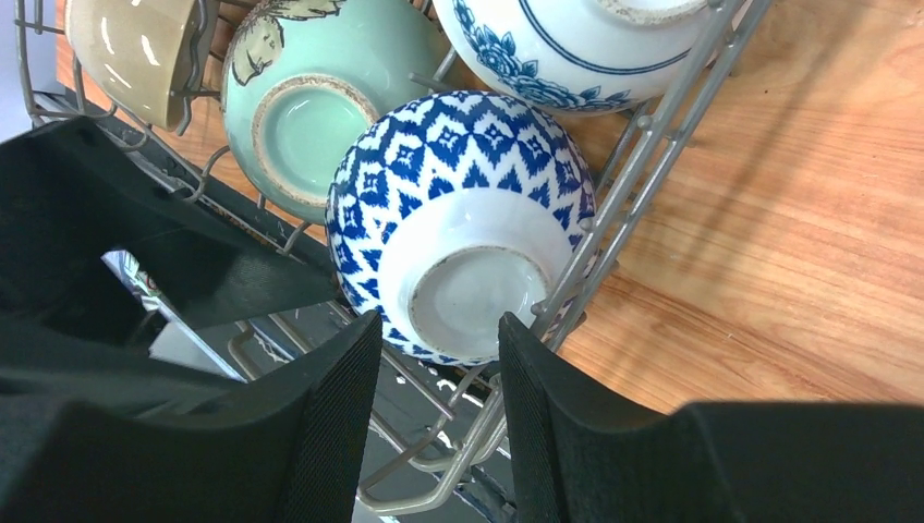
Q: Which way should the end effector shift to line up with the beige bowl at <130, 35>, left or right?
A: left
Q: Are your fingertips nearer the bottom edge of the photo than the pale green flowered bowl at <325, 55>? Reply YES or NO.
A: YES
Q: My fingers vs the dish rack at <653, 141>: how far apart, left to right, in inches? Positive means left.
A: -2.1
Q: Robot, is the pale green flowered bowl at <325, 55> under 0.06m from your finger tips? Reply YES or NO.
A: NO
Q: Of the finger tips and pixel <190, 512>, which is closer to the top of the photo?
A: the finger tips
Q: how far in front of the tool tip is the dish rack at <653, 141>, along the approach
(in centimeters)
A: 1.5
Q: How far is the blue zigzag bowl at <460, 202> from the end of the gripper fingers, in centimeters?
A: 3.8
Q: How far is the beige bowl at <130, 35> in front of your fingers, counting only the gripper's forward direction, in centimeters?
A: 18.5
